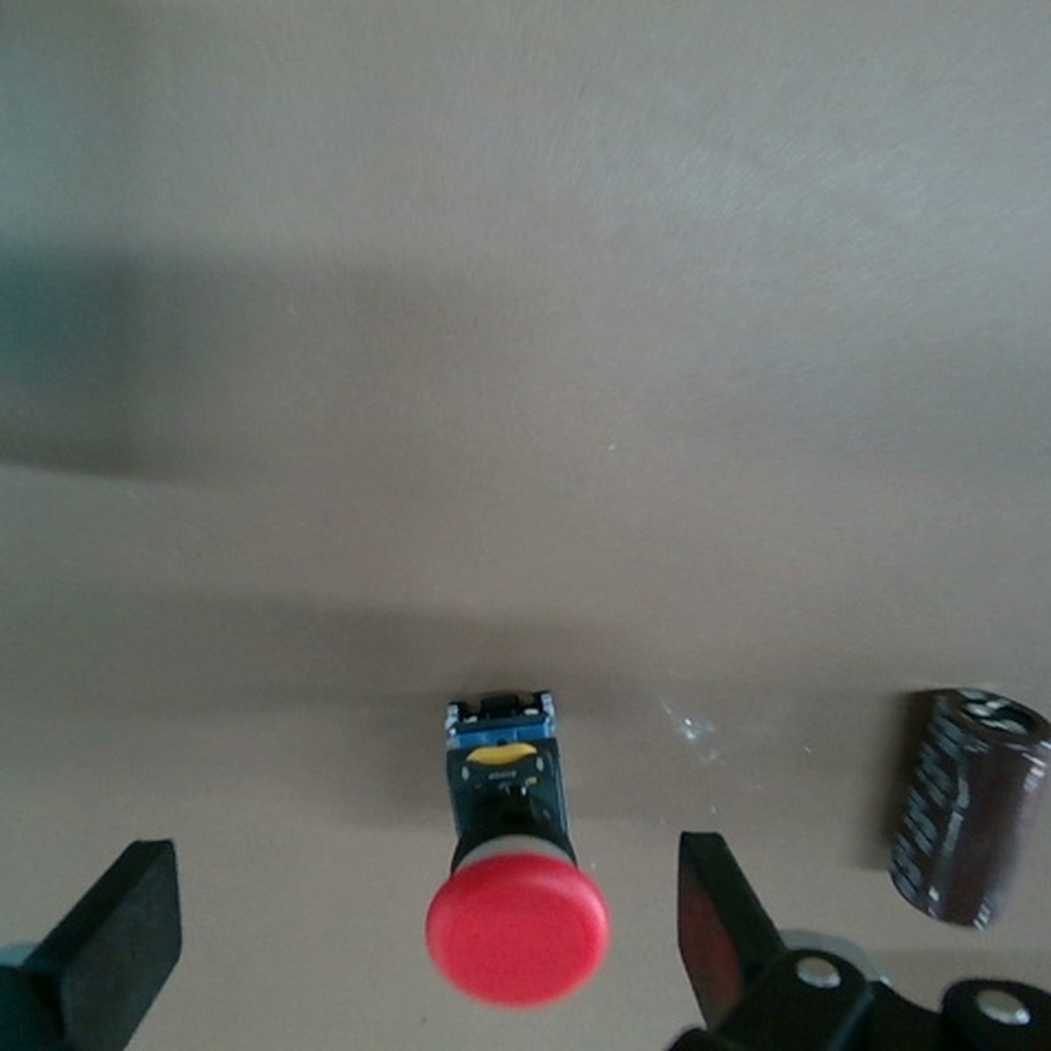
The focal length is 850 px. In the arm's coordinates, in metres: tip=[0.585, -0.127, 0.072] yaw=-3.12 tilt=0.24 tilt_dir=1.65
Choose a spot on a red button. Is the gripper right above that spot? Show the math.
Red button: at (513, 929)
Going straight down, the gripper lands at: (444, 667)
Offset right in the image: about 0.016 m
Offset up in the image: about -0.019 m
Image right, in the arm's axes = (cos(yaw), sin(yaw)) = (cos(-3.12), sin(-3.12)) = (-1.000, -0.022)
Image up, in the arm's axes = (-sin(yaw), cos(yaw)) = (0.022, -1.000)
Move = offset right * image right + offset up * image up = 0.016 * (-1.000, -0.022) + (-0.019) * (0.022, -1.000) = (-0.016, 0.019) m
Goal = tip + move = (0.585, -0.127) + (-0.016, 0.019) = (0.569, -0.108) m
Length of the move = sqrt((-0.016)^2 + 0.019^2) = 0.025 m
Lined up (within 0.02 m)? 0.025 >= 0.02, so no
